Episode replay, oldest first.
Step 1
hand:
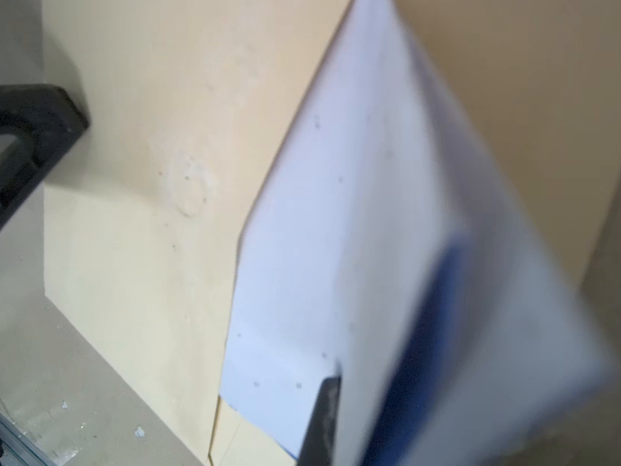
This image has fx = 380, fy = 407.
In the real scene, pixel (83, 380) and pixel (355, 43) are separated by 21.6 centimetres, point to point.
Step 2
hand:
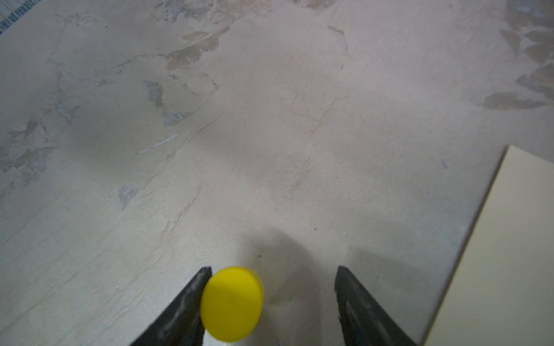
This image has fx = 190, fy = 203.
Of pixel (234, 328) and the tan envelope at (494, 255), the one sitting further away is the tan envelope at (494, 255).
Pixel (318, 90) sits 15.7 centimetres from the camera.
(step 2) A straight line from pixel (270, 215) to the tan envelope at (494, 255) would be 12.2 centimetres long.
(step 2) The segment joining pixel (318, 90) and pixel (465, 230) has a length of 12.6 centimetres.
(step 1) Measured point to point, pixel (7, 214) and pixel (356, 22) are 11.5 centimetres apart.
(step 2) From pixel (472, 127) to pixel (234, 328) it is 17.5 centimetres.
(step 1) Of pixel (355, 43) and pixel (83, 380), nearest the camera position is pixel (355, 43).
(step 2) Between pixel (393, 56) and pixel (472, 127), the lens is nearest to pixel (472, 127).
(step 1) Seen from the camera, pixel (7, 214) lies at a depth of 11.9 centimetres.
